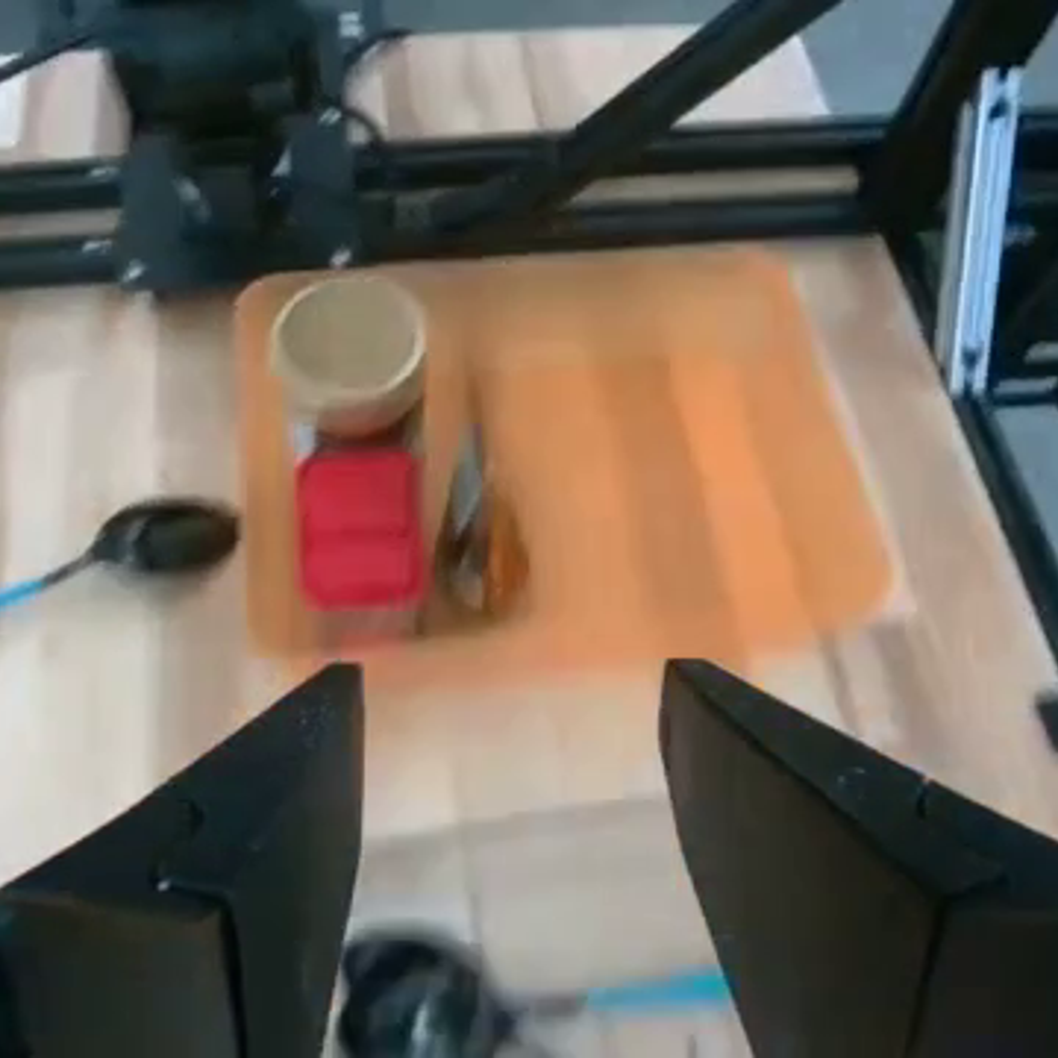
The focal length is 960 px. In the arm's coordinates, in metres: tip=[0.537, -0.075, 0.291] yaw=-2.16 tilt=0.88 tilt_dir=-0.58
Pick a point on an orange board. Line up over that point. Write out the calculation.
Orange board: at (730, 442)
Where the gripper would land: (482, 972)
Offset right in the picture ≈ 0.130 m
Offset up in the picture ≈ 0.242 m
Picture right, in the arm's axes = (cos(yaw), sin(yaw)) = (cos(-2.16), sin(-2.16)) = (-0.556, -0.831)
Picture up, in the arm's axes = (-sin(yaw), cos(yaw)) = (0.831, -0.556)
Move = offset right * picture right + offset up * picture up = 0.130 * (-0.556, -0.831) + 0.242 * (0.831, -0.556) = (0.129, -0.243) m
New position = tip + move = (0.537, -0.075) + (0.129, -0.243) = (0.666, -0.318) m
Distance to move = sqrt(0.129^2 + (-0.243)^2) = 0.275 m
Lined up before the move (within 0.02 m)? 0.275 >= 0.02, so no
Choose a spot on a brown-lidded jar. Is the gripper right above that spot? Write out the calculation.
Brown-lidded jar: at (348, 351)
Where the gripper would land: (482, 972)
Offset right in the picture ≈ -0.048 m
Offset up in the picture ≈ 0.205 m
Picture right, in the arm's axes = (cos(yaw), sin(yaw)) = (cos(-2.16), sin(-2.16)) = (-0.556, -0.831)
Picture up, in the arm's axes = (-sin(yaw), cos(yaw)) = (0.831, -0.556)
Move = offset right * picture right + offset up * picture up = -0.048 * (-0.556, -0.831) + 0.205 * (0.831, -0.556) = (0.197, -0.074) m
New position = tip + move = (0.537, -0.075) + (0.197, -0.074) = (0.734, -0.149) m
Distance to move = sqrt(0.197^2 + (-0.074)^2) = 0.210 m
Lined up (within 0.02 m)? 0.210 >= 0.02, so no
